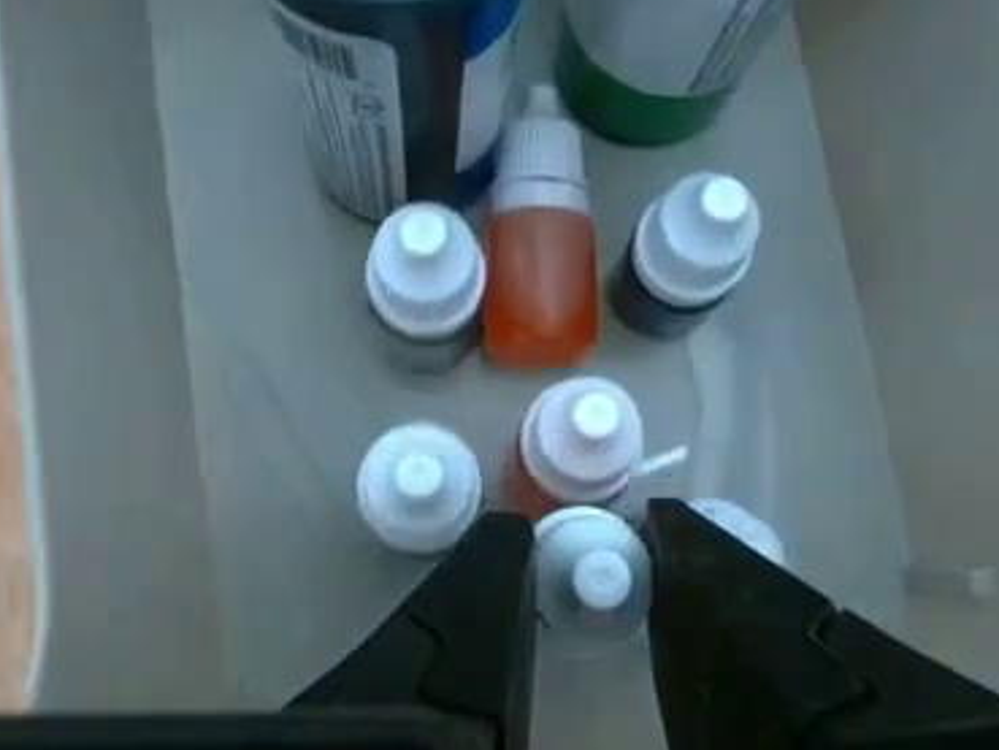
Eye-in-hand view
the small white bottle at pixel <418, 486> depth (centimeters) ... 12
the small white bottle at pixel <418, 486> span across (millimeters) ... 17
